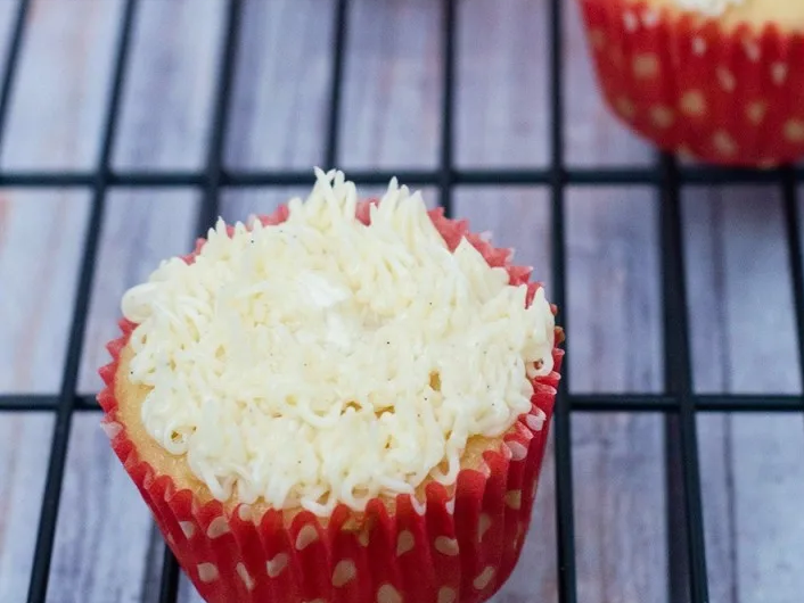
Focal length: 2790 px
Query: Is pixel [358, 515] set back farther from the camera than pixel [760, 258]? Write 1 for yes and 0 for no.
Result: 0
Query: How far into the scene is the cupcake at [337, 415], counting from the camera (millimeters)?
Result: 415
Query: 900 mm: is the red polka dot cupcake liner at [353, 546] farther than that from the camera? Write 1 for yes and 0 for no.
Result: 0
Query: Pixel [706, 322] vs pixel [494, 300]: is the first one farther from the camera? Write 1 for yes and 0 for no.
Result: 1
